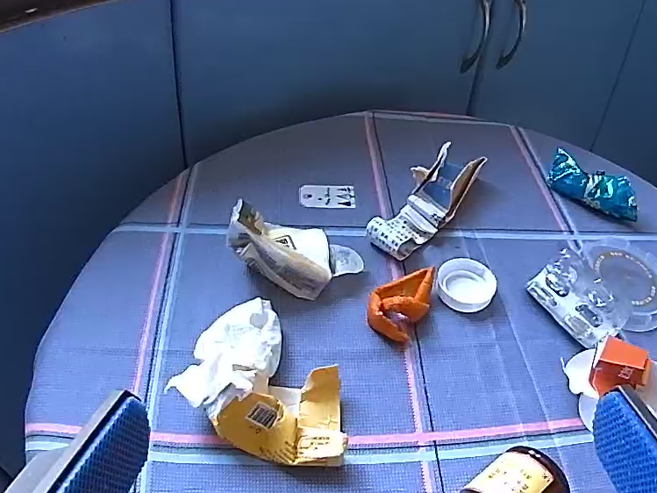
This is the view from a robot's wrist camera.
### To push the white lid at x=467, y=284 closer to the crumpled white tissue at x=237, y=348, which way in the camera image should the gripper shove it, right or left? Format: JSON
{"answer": "left"}

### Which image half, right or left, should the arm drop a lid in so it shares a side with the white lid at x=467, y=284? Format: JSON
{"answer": "right"}

